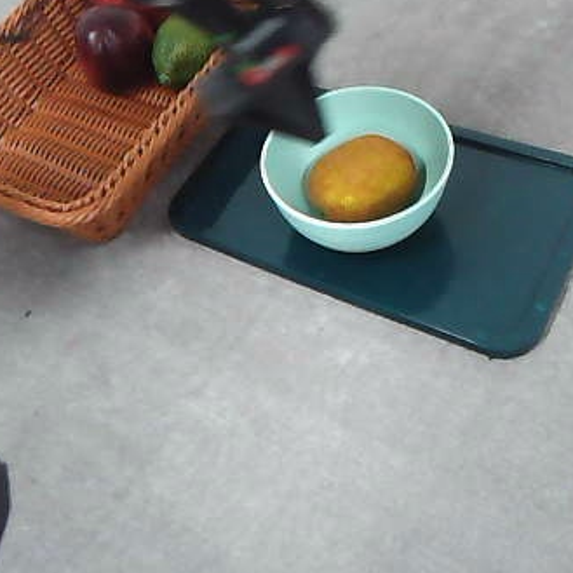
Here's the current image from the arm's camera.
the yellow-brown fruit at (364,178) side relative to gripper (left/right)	right
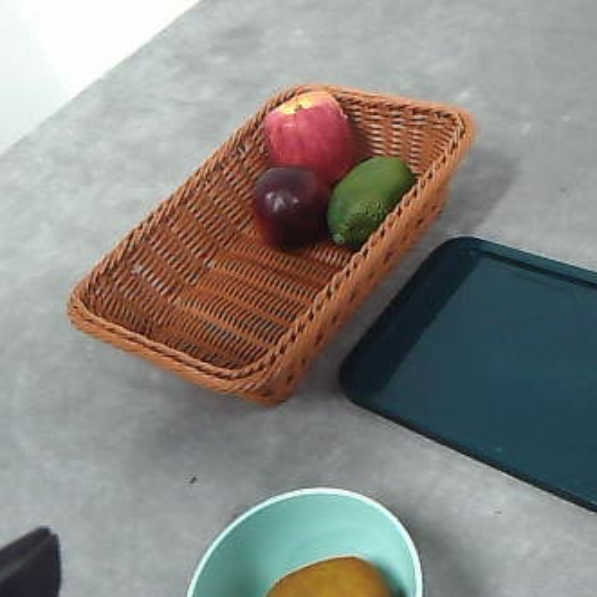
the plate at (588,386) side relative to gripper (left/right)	right
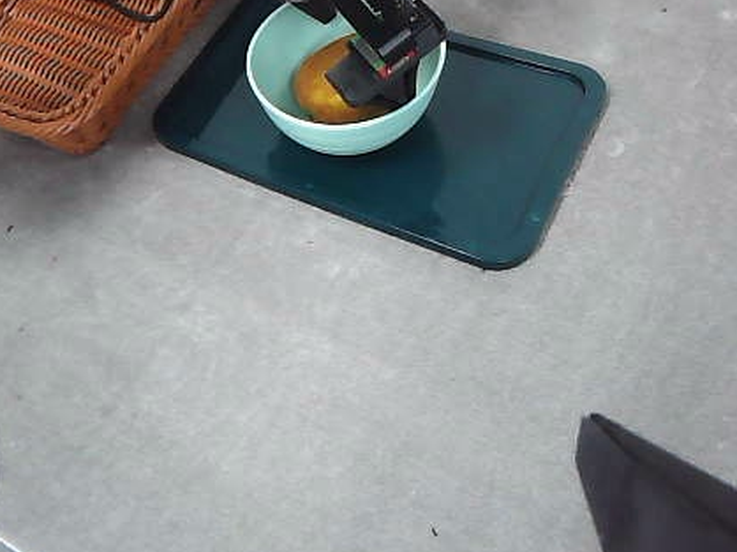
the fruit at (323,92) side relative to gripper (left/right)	right
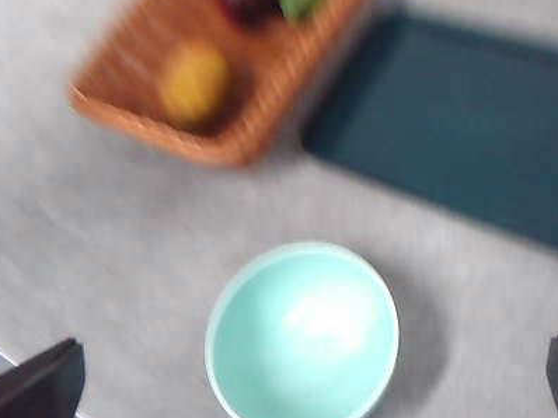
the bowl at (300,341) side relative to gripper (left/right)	left
